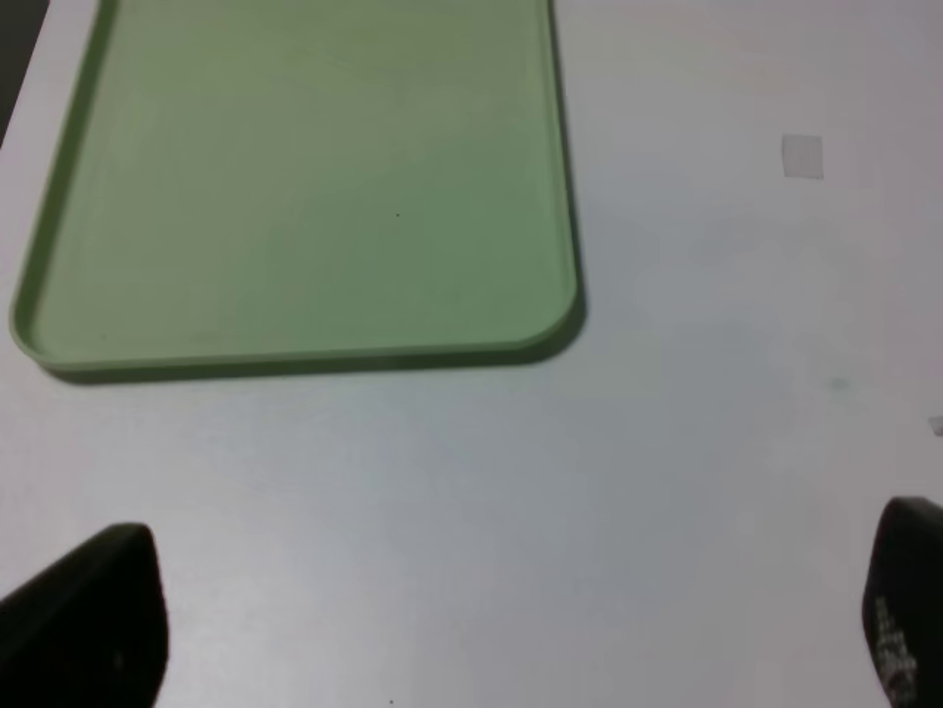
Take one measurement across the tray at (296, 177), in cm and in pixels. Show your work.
Actual size ≈ 27.6 cm
Edge pixels: (47, 191), (568, 191)
Size in the image = 568 - 47 = 521 px
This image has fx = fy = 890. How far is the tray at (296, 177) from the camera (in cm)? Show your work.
Depth = focal length * actual size / size in the image = 890 * 27.6 / 521 = 47.1 cm
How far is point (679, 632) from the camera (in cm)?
33.8
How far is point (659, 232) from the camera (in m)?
0.45
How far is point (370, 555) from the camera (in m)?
0.36
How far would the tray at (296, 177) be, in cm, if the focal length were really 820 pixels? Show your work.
Depth = focal length * actual size / size in the image = 820 * 27.6 / 521 = 43.4 cm
